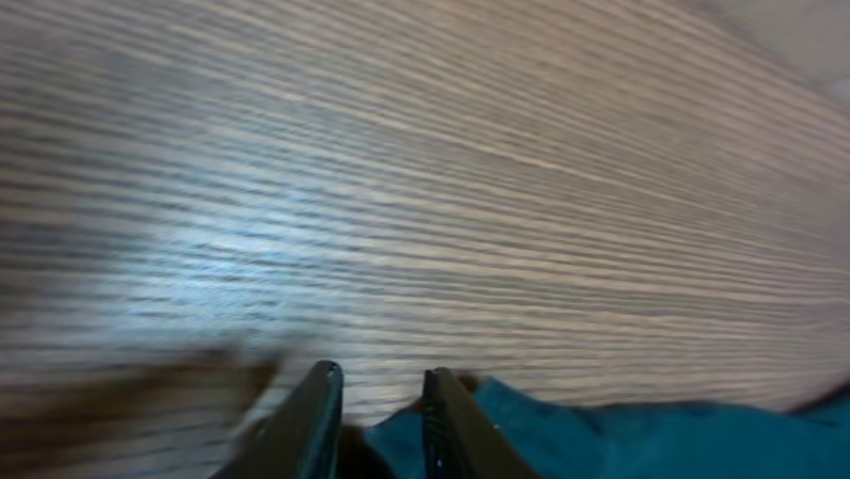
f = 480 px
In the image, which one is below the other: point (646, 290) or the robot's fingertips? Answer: the robot's fingertips
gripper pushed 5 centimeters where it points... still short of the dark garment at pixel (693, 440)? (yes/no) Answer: yes
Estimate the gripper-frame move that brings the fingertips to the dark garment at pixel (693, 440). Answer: right: 13.8 centimeters, down: 10.9 centimeters and forward: 7.4 centimeters
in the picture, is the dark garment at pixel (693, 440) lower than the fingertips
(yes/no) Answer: yes
